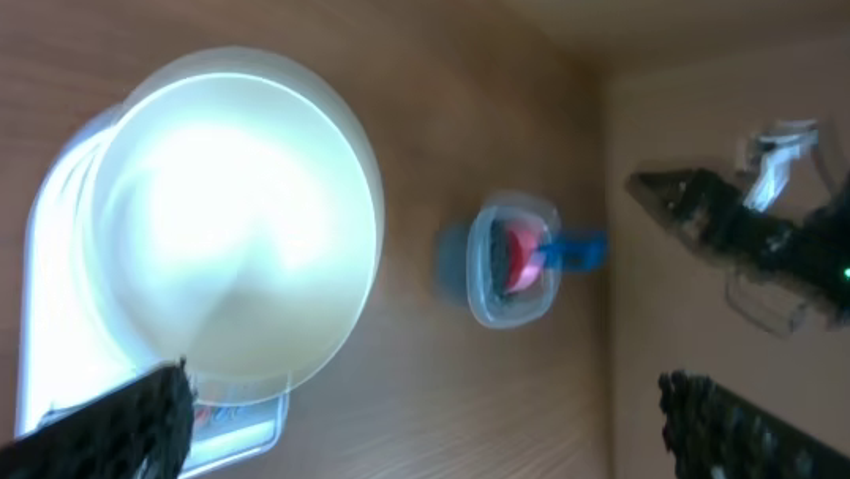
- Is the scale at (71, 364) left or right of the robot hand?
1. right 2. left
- 2. left
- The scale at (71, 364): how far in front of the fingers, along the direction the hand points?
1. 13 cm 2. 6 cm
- 1. 13 cm
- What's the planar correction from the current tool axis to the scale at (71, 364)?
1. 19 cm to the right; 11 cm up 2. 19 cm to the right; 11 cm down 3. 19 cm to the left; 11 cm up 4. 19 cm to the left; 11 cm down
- 4. 19 cm to the left; 11 cm down
